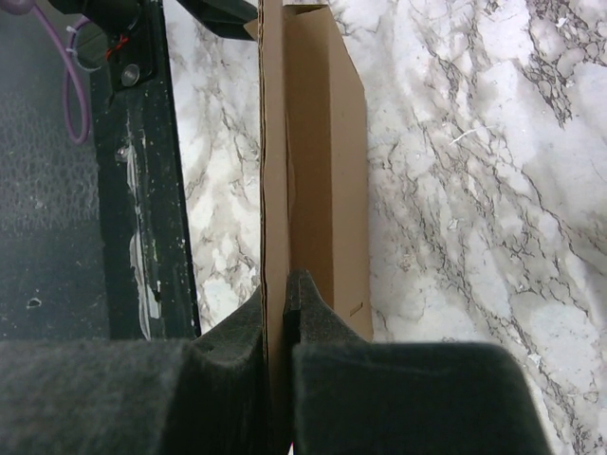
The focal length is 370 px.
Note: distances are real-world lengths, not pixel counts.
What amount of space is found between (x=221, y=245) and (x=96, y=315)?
199 millimetres

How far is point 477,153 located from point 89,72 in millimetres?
513

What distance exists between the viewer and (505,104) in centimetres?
32.0

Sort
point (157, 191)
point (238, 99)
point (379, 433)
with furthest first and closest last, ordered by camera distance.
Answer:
point (157, 191)
point (238, 99)
point (379, 433)

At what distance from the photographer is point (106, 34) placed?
1.630ft

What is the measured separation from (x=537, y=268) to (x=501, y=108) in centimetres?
14.0

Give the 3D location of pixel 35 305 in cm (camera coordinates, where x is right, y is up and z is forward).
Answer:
(-36.8, -10.4, 50.4)

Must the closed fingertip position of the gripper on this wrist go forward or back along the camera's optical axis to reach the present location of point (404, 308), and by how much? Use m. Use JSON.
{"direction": "forward", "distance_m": 0.183}

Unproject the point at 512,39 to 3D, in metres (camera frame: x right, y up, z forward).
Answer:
(0.182, 0.167, 0.324)

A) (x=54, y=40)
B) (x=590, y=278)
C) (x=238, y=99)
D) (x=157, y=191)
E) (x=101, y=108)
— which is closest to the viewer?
(x=590, y=278)

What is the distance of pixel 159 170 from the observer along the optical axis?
1.485 feet

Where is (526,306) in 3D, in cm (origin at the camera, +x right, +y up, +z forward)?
(17.9, -6.2, 29.8)

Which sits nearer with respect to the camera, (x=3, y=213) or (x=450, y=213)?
(x=450, y=213)

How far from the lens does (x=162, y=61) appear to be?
1.539 feet

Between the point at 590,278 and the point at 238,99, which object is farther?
the point at 238,99

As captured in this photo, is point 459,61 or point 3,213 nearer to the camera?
point 459,61

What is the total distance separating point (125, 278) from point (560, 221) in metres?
0.454

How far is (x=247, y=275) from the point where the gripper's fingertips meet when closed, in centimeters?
25.2

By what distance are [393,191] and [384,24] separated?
17.0cm

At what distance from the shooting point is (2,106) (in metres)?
0.584

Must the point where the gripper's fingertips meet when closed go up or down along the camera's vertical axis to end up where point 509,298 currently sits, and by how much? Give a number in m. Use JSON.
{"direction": "down", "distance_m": 0.038}

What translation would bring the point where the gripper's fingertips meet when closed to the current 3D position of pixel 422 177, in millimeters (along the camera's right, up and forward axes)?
(113, 65, 190)

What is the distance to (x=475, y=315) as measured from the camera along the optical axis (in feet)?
1.021

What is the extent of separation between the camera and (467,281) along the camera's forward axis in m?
0.316

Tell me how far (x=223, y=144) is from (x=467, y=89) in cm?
25.6

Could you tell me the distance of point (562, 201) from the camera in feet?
0.975

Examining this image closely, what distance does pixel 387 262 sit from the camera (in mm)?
342
